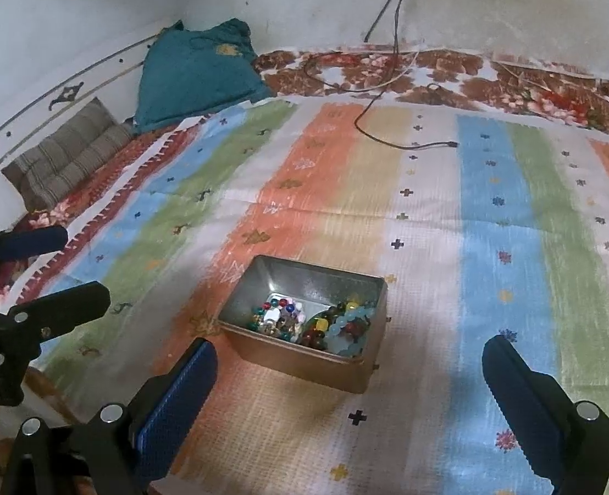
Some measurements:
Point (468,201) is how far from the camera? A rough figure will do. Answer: Approximately 45cm.
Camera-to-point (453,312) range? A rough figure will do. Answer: Approximately 33cm.
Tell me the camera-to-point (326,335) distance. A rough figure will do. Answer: Approximately 33cm.
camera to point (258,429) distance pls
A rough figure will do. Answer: Approximately 27cm.
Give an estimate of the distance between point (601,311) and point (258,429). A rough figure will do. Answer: Approximately 41cm.
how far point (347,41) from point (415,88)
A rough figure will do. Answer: Approximately 37cm.
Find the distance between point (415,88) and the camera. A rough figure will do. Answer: Approximately 79cm.
